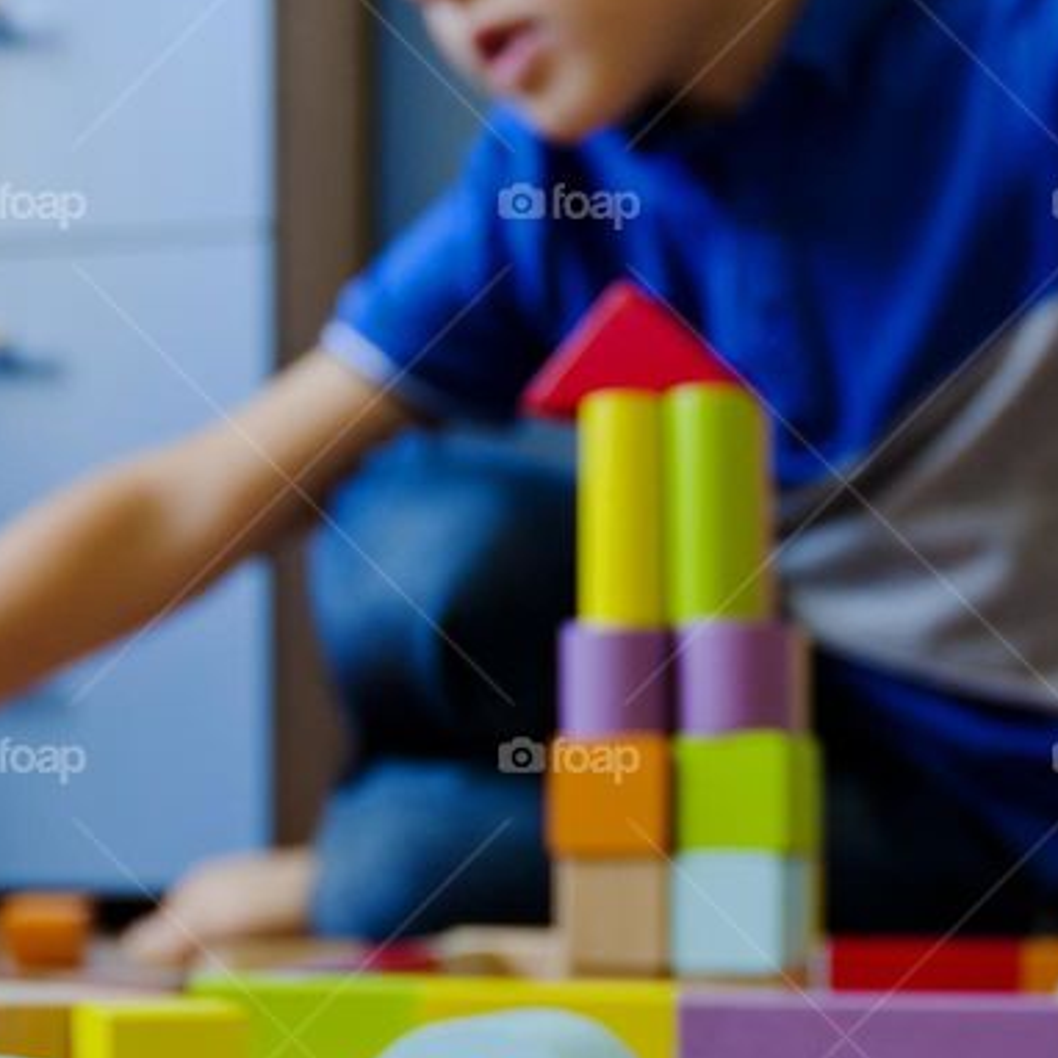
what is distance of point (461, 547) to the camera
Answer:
1018 mm
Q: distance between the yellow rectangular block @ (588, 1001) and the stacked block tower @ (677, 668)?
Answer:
88 mm
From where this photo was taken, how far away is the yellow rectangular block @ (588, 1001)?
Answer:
718 mm
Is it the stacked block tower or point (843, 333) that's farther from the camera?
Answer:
Point (843, 333)
